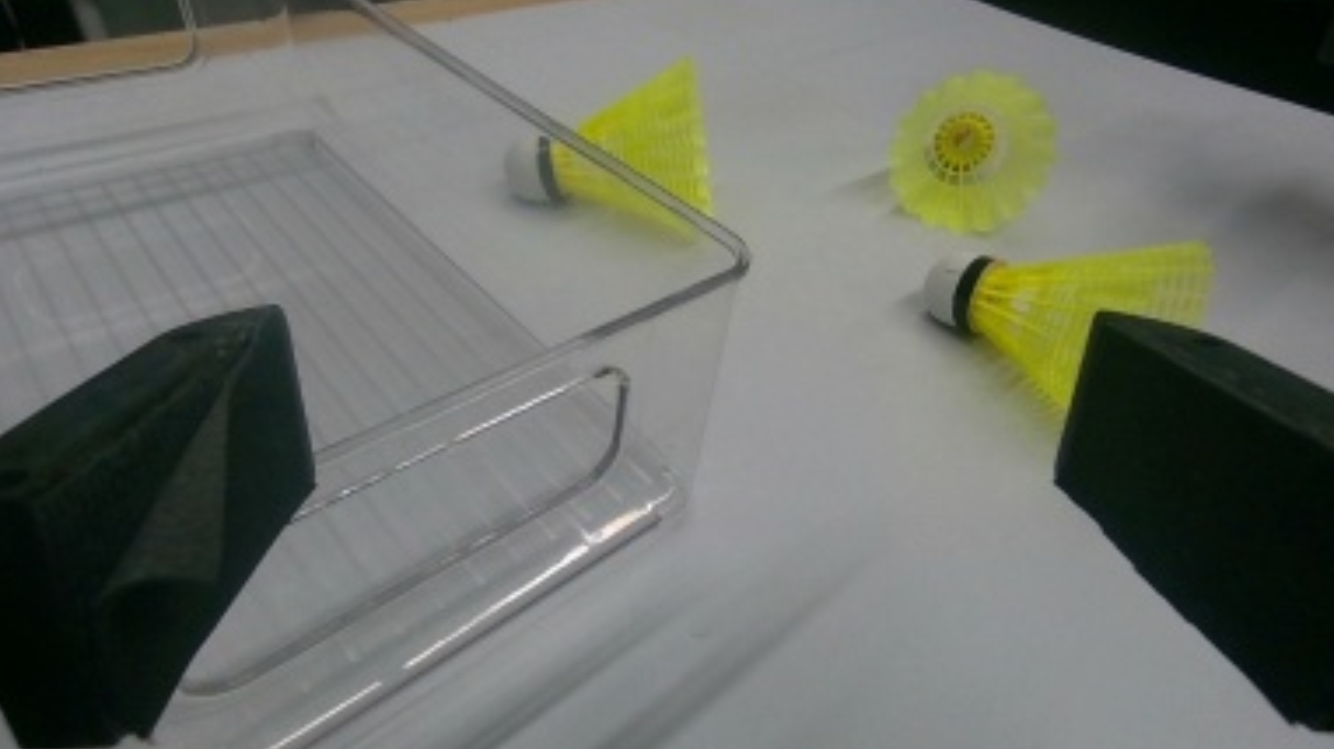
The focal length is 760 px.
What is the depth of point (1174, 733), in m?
0.169
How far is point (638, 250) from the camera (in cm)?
17.7
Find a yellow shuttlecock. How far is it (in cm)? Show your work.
Pixel: (975, 134)
Edge pixels: (953, 230), (992, 74)
Apparent size = √((992 - 953)² + (230 - 74)²) = 161 px
Real size ≈ 6.4 cm
Distance = focal length · real size / apparent size = 760 · 6.4 / 161 = 30.2 cm
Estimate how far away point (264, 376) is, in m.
0.077
